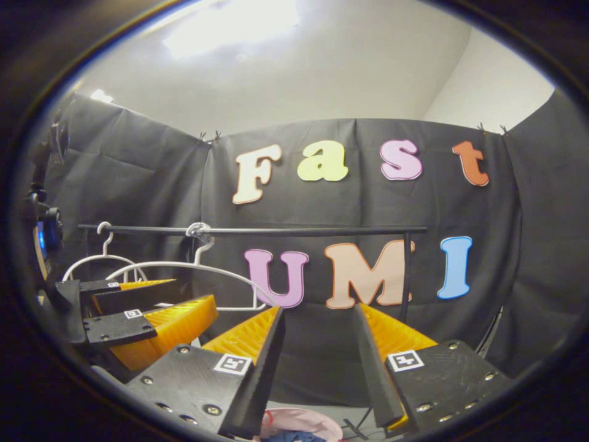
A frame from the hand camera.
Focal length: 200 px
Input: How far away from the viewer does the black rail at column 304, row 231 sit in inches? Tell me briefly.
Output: 15.8in, roughly.
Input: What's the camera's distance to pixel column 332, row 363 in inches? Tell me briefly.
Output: Approximately 24.4in.
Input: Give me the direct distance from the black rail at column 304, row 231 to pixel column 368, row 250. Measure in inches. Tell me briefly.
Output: About 16.2in apart.
